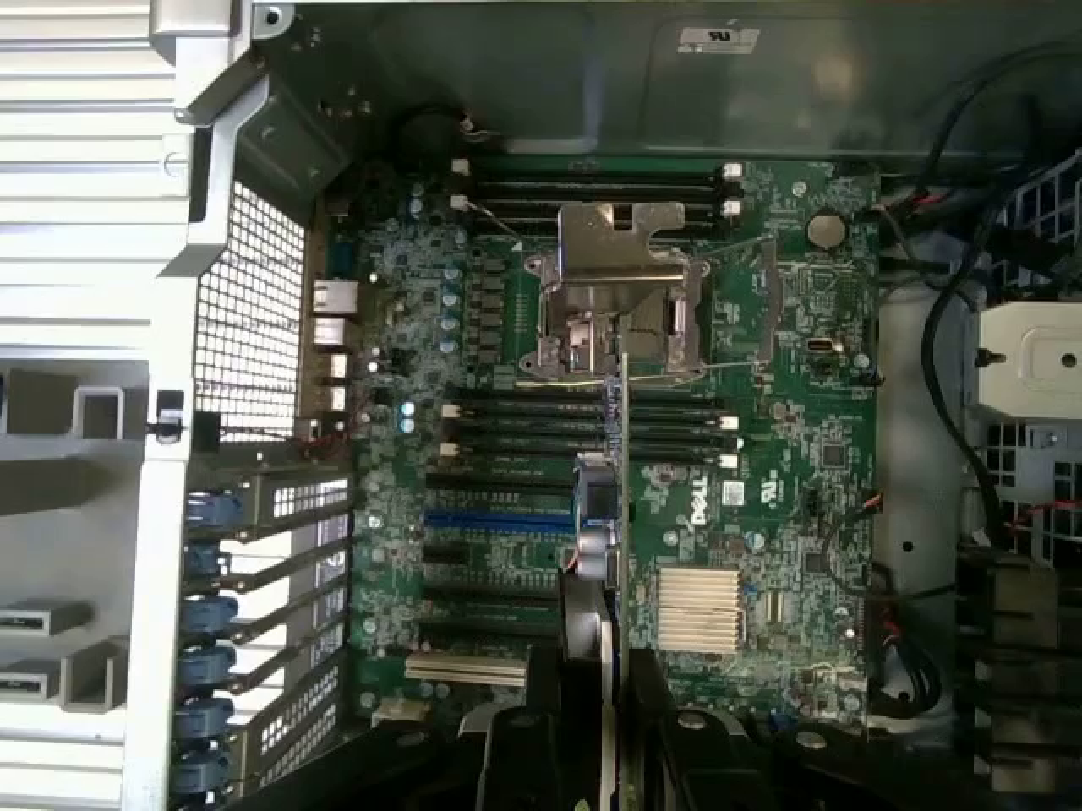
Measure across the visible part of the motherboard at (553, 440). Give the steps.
Real size ≈ 28.8 cm
Endpoints: (352, 440), (874, 440)
Size in pixels = 874 - 352 = 522 px
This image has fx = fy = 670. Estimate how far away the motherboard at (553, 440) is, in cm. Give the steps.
Distance from the camera = focal length * real size / size in pixels = 670 * 28.8 / 522 = 37.0 cm
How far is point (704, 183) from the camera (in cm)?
36.6
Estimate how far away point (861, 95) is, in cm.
30.1
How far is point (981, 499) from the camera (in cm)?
34.5
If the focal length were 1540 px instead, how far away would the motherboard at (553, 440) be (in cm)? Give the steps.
Distance from the camera = focal length * real size / size in pixels = 1540 * 28.8 / 522 = 85.0 cm
